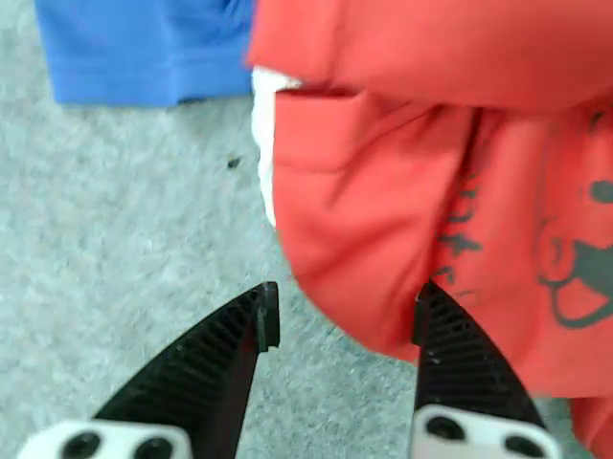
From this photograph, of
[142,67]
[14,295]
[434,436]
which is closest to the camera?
[434,436]

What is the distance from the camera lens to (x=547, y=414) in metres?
0.206

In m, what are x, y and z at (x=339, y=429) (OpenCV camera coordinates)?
(0.022, 0.101, 0.214)

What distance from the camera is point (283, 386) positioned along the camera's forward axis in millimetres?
208

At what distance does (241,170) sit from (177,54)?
0.050 metres

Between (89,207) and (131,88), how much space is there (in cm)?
5.4

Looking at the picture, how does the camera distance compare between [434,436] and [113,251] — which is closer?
[434,436]

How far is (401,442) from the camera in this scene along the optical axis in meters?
0.216

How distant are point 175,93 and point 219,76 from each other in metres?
0.018

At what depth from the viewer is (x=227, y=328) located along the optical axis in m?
0.110

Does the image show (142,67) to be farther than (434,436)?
Yes

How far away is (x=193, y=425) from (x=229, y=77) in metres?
0.126

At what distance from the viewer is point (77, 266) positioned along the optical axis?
0.630 feet

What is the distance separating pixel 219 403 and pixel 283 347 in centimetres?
11.9

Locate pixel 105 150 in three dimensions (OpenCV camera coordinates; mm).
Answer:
(-77, -30, 178)

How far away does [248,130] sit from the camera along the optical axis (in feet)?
0.575

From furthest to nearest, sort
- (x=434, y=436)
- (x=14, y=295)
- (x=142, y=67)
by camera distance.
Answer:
(x=14, y=295) > (x=142, y=67) > (x=434, y=436)

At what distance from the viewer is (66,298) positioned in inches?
7.73

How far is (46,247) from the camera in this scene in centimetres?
19.0

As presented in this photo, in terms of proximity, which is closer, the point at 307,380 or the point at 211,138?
the point at 211,138

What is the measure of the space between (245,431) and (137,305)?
82 mm

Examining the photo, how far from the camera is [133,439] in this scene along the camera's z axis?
0.236 feet

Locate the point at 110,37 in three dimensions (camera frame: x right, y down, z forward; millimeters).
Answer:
(-68, -69, 162)
